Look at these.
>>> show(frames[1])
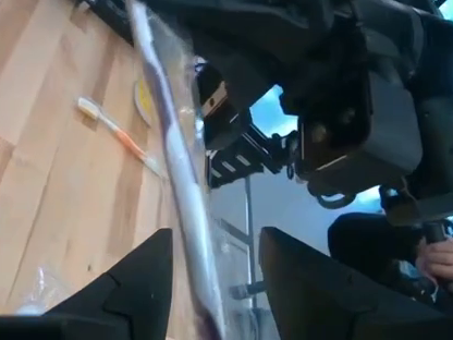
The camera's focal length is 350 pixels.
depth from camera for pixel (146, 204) roughly 490 millimeters
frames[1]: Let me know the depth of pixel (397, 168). roughly 167 millimeters
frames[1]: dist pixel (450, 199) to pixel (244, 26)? roughly 140 millimeters
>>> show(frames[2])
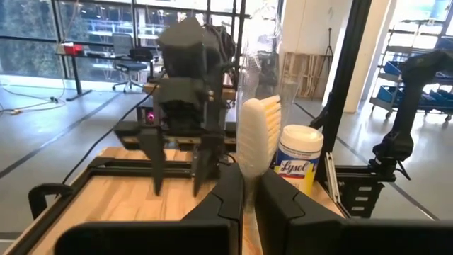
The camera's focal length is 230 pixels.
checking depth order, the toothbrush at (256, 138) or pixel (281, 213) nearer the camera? pixel (281, 213)
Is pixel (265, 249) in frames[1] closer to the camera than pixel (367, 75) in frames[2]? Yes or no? yes
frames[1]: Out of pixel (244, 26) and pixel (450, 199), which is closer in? pixel (244, 26)
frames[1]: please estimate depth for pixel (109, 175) roughly 451 millimeters
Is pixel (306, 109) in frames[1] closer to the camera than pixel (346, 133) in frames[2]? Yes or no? yes
